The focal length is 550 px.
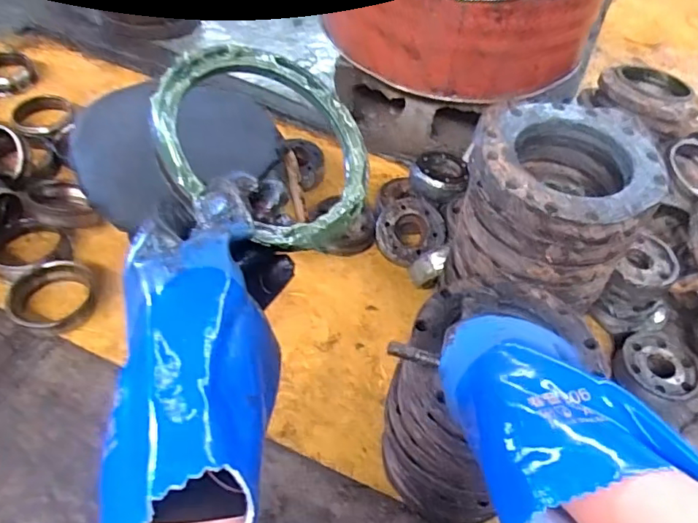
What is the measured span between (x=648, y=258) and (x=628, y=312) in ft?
0.32

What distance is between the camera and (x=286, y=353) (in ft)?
2.94

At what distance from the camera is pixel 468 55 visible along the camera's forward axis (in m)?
0.94

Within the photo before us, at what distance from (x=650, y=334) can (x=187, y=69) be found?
2.792ft

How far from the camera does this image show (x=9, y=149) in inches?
40.77

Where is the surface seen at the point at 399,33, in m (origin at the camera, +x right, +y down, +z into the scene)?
(0.089, -0.397, 0.956)

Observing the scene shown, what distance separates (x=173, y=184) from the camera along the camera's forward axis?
0.34 m

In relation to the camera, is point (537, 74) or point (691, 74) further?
point (691, 74)

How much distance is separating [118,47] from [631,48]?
1414mm

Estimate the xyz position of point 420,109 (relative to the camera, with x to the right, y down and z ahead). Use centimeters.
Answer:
(14.1, -30.1, 108.8)

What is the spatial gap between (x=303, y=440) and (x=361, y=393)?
0.381 feet

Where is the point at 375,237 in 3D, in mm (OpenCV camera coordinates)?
(49, -45, 1009)

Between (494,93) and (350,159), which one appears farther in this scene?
(494,93)

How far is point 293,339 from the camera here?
911 millimetres

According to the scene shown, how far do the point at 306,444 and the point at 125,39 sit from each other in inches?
42.38

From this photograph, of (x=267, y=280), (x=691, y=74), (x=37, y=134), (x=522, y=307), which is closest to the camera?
(x=267, y=280)

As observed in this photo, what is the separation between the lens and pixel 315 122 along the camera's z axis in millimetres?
1214

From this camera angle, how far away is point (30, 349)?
849 mm

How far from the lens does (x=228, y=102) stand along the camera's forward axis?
0.83 m

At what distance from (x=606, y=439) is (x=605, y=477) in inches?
1.00

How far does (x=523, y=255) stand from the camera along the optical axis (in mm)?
611

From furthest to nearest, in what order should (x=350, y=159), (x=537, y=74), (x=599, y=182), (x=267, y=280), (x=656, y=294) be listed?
1. (x=537, y=74)
2. (x=656, y=294)
3. (x=599, y=182)
4. (x=350, y=159)
5. (x=267, y=280)

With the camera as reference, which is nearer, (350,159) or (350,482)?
(350,159)
